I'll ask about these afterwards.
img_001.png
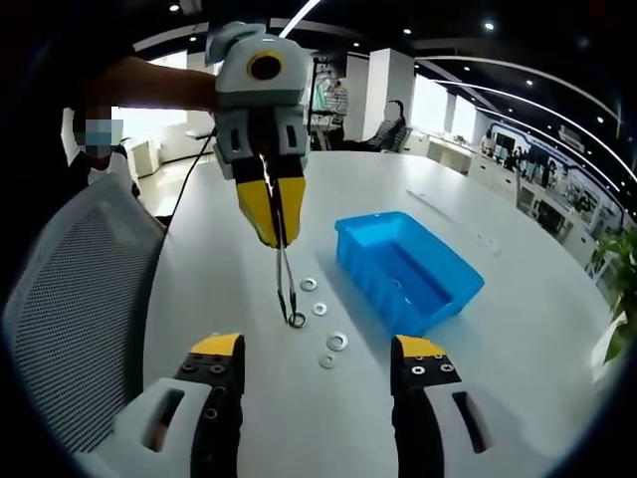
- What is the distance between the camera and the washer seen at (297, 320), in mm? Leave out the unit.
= 202
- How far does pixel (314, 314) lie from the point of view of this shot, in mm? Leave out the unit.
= 210
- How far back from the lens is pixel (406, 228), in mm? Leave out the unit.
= 296
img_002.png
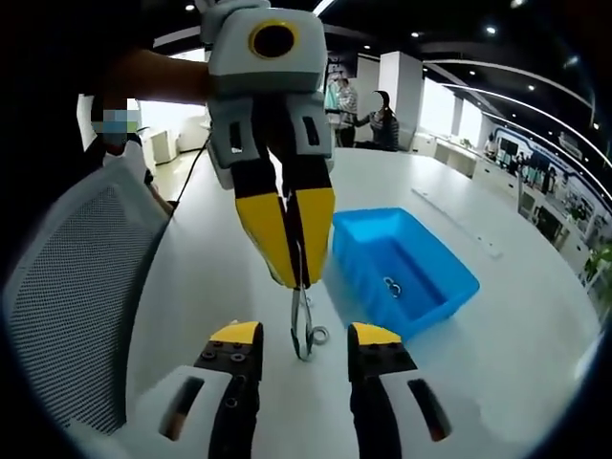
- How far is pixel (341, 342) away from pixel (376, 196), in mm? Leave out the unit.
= 342
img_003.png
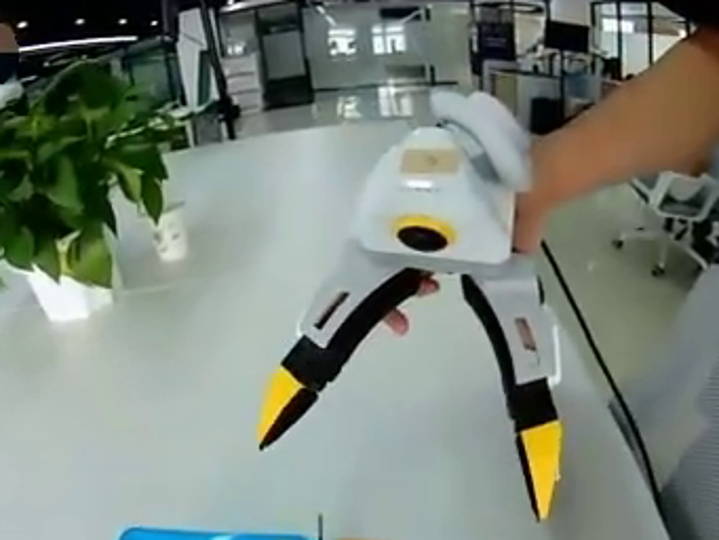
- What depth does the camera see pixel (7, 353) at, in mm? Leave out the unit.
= 482
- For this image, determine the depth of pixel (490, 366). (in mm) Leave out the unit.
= 403
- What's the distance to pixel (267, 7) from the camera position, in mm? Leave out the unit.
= 5262
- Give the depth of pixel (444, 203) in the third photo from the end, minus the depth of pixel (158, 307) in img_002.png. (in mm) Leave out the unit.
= 318
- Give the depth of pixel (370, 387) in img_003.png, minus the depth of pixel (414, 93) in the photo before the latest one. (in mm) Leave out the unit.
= -2782
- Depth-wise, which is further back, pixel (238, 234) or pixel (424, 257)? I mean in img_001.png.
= pixel (238, 234)
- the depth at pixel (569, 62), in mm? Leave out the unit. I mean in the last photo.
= 4541
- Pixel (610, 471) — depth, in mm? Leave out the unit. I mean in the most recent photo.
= 280
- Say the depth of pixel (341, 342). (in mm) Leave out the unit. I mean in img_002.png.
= 165
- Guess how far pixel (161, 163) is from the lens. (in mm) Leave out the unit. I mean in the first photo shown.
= 3304
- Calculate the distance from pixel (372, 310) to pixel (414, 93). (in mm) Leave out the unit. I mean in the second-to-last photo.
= 4918
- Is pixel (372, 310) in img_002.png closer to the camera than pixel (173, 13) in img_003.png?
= yes
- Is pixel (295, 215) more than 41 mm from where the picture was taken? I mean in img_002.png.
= yes
